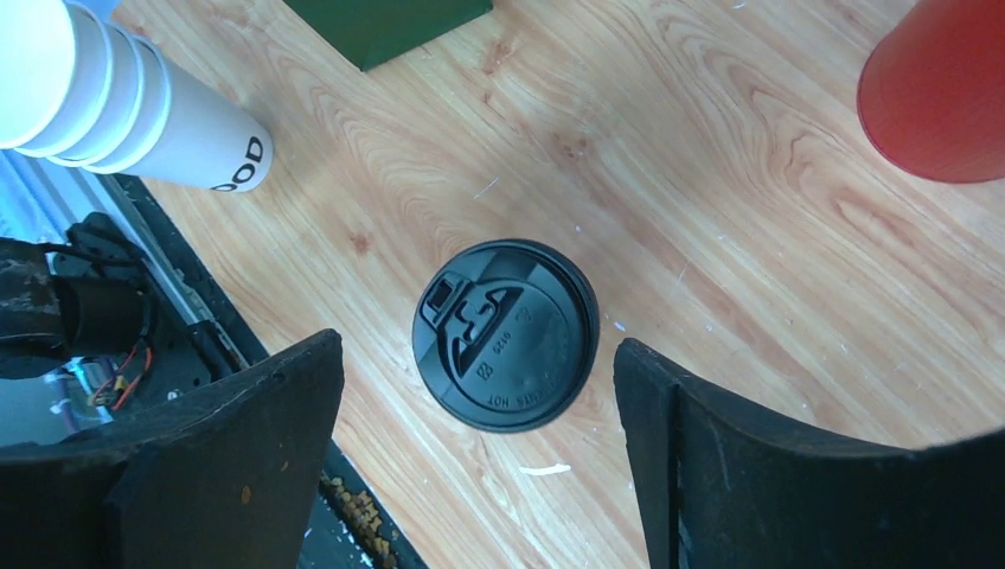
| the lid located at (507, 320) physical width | 8 cm |
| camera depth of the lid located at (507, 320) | 22 cm |
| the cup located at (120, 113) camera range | 28 cm |
